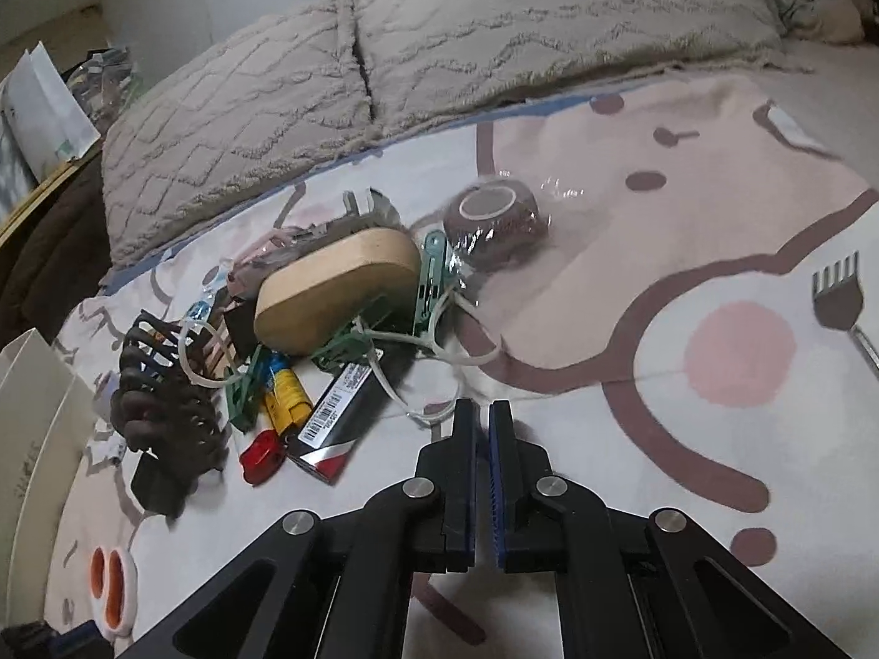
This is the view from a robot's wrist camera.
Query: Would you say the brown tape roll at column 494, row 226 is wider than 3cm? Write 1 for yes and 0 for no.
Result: 1
